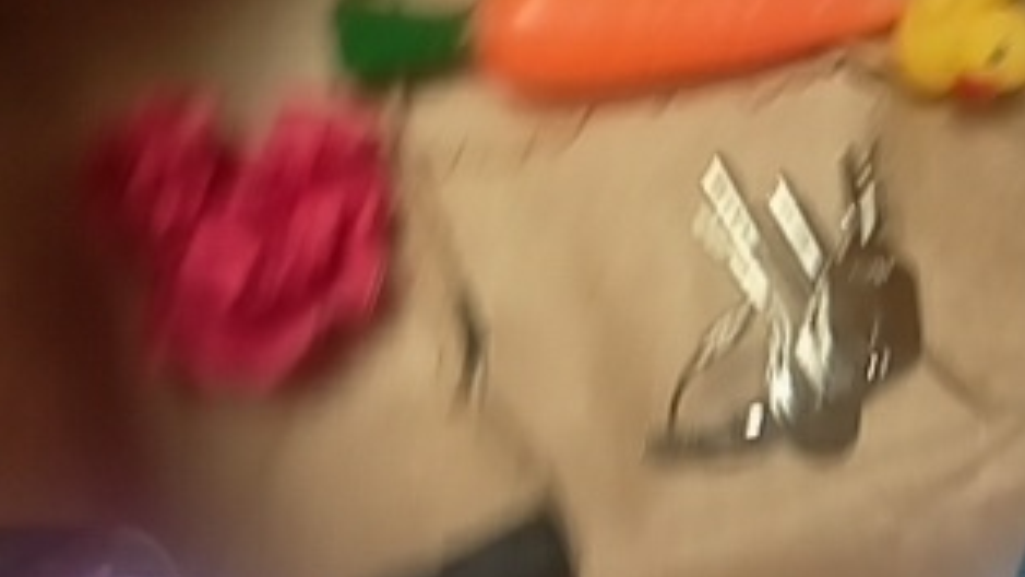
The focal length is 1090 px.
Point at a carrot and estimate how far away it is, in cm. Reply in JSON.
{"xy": [564, 24], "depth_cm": 22.4}
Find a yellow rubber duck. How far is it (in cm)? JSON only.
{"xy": [970, 40], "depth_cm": 22.5}
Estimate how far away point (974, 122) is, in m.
0.247
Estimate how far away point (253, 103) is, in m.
0.234
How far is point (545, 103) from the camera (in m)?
0.243
